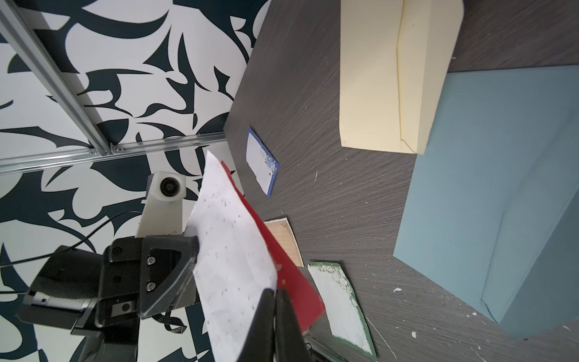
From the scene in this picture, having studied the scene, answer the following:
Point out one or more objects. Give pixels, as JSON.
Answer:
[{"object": "red letter paper", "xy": [291, 275]}]

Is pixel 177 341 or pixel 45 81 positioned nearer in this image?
pixel 45 81

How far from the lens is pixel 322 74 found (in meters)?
0.326

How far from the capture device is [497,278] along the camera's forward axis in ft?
0.647

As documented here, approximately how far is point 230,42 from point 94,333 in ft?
1.762

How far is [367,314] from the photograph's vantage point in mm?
367

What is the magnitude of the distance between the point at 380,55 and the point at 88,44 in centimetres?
51.3

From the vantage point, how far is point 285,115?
43.9cm

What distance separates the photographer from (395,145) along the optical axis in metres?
0.251

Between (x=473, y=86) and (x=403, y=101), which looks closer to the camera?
(x=473, y=86)

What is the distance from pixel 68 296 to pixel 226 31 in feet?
1.637

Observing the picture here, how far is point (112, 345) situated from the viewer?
222mm

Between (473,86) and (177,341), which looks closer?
(473,86)

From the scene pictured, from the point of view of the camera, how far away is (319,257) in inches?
17.85

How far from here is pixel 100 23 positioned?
0.361 metres

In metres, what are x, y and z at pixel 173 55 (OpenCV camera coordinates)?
(-0.240, -0.271, 0.461)

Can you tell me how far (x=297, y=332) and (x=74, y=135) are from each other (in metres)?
0.779

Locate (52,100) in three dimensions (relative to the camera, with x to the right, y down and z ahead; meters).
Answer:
(-0.504, -0.172, 0.451)
